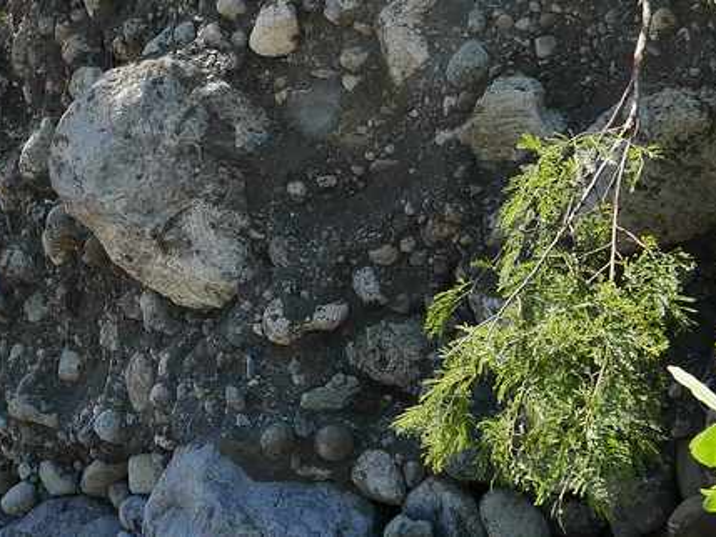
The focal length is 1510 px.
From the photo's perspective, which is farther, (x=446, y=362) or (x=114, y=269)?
(x=114, y=269)

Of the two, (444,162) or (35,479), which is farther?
(35,479)

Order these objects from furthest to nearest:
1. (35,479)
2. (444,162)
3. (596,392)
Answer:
(35,479) → (444,162) → (596,392)

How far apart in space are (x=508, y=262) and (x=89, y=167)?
1.39 meters

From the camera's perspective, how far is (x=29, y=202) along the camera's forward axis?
14.1ft

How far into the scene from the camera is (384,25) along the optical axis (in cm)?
361

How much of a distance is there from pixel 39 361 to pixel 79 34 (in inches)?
37.1

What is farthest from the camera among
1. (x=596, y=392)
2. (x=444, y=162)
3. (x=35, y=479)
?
(x=35, y=479)

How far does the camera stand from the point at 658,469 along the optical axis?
3.05 m

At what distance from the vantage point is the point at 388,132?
3656 mm

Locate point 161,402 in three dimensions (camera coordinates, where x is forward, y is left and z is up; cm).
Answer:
(381, 50, -34)

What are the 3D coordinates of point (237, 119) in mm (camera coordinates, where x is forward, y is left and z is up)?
(3839, 307, 381)

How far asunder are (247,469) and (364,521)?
33 cm

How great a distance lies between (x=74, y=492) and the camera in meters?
4.09

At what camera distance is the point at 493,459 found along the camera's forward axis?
9.50 feet

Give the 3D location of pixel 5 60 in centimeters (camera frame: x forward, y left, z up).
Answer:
(454, 107, 63)

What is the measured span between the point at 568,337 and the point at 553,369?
7 centimetres

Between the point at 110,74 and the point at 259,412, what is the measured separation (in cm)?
102

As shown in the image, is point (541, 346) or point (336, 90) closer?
point (541, 346)

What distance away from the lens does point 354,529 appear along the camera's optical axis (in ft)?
11.0

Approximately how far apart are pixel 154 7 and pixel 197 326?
3.02 feet

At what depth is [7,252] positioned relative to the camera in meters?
4.34

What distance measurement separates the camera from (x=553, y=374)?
9.10 feet
